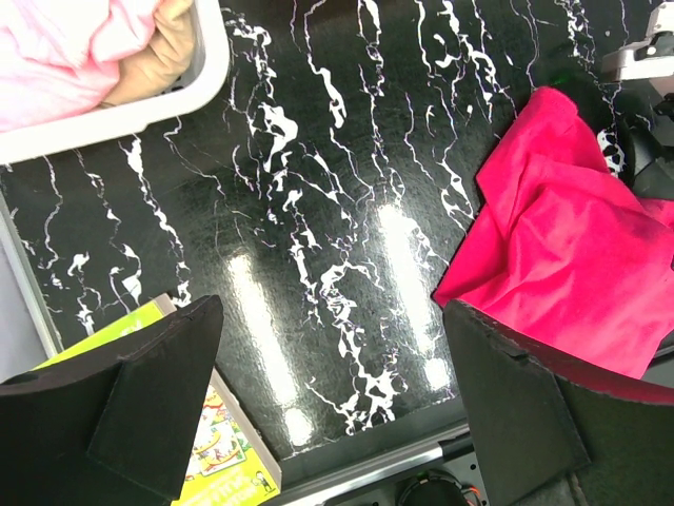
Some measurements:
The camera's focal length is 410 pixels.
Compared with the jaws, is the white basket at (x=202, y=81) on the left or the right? Left.
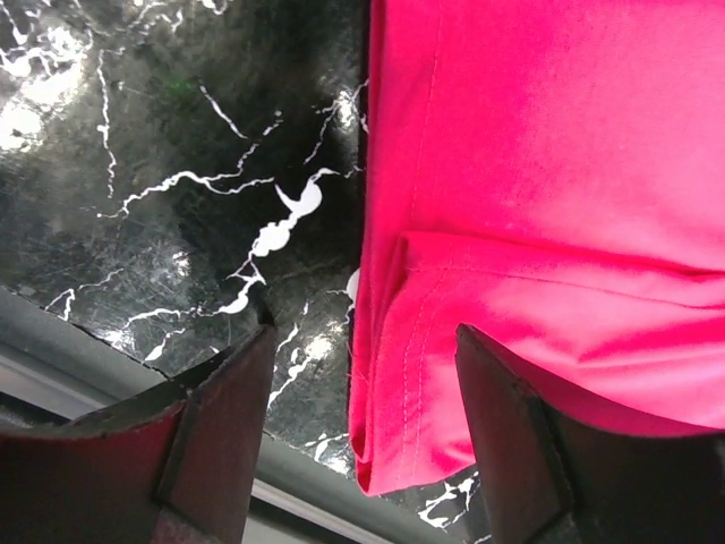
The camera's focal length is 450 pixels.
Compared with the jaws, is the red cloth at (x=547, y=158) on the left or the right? Right.
